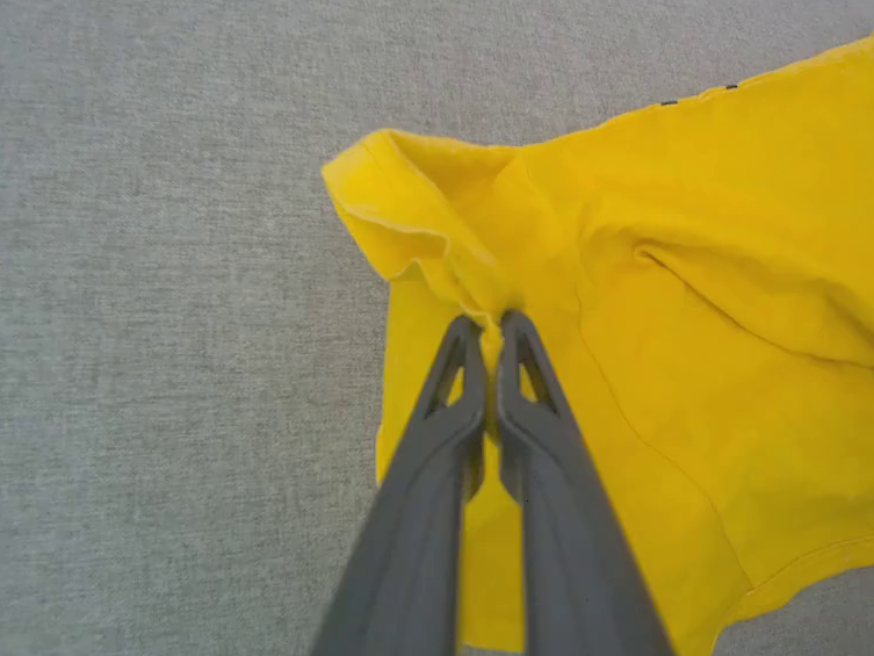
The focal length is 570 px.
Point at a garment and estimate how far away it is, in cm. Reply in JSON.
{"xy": [774, 257], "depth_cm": 21.4}
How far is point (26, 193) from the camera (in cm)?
15.5
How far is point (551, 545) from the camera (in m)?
0.062
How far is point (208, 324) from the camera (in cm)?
15.9
